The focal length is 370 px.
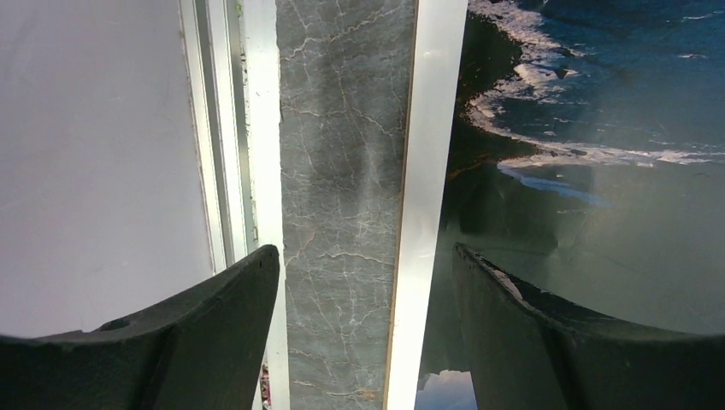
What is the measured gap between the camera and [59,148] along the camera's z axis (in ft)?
0.528

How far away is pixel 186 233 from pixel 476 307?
21.2cm

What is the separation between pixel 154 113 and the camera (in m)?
0.209

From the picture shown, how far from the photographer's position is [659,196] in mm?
136

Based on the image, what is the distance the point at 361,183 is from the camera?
17.0 centimetres

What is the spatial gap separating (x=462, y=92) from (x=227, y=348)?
0.385 ft

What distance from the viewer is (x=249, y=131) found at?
20.0 cm

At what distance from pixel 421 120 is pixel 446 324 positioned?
0.104m

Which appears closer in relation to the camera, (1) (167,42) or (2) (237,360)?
(2) (237,360)

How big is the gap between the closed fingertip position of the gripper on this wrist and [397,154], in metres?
0.045

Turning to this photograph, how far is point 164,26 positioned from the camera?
0.671 feet

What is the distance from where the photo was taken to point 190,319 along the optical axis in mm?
77

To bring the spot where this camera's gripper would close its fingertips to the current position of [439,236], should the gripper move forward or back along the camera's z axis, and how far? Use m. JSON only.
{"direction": "forward", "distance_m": 0.019}

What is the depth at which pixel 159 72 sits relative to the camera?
8.16 inches

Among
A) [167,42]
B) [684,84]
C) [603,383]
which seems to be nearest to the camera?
[603,383]

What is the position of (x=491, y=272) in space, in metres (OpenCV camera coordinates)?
(0.036, 0.020, 0.108)

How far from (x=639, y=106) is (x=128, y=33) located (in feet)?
0.750

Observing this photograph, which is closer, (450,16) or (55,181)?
(450,16)

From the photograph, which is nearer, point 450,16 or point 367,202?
point 450,16

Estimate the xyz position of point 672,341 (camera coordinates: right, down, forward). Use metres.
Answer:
(0.034, 0.015, 0.041)

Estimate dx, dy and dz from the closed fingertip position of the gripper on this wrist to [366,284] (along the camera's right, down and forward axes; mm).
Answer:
(1, 22, 44)

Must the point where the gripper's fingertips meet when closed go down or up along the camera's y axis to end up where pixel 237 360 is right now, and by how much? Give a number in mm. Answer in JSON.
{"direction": "down", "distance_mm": 23}

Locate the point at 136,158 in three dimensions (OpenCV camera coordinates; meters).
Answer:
(-0.128, -0.026, 0.202)

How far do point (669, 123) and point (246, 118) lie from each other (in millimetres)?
182

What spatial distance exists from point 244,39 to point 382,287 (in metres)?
0.138

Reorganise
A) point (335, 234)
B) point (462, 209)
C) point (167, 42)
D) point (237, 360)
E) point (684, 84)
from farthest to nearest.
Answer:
1. point (167, 42)
2. point (335, 234)
3. point (462, 209)
4. point (684, 84)
5. point (237, 360)

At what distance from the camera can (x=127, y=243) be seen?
206 millimetres
